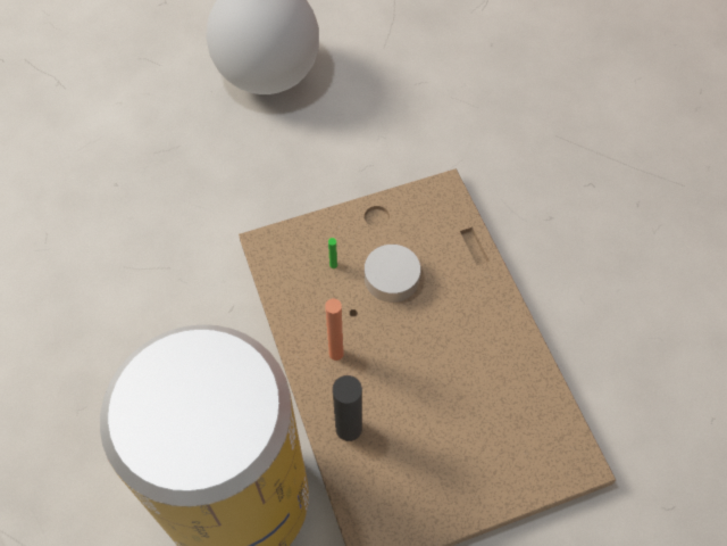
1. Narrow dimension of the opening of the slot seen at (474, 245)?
7 mm
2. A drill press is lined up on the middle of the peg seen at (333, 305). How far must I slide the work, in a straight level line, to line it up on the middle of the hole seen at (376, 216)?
84 mm
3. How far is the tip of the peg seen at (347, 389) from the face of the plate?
50 mm
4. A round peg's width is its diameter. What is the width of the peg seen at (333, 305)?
7 mm
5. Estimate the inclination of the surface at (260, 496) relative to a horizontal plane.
90 deg
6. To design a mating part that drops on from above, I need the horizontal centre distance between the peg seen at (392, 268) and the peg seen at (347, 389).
84 mm
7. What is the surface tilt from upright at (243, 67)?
13 deg
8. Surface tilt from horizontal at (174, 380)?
0 deg
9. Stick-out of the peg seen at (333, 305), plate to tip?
52 mm
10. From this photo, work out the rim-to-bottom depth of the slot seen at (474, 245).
4 mm
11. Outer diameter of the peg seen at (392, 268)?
29 mm
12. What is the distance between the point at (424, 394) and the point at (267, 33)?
211 mm
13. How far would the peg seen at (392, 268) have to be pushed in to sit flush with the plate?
10 mm
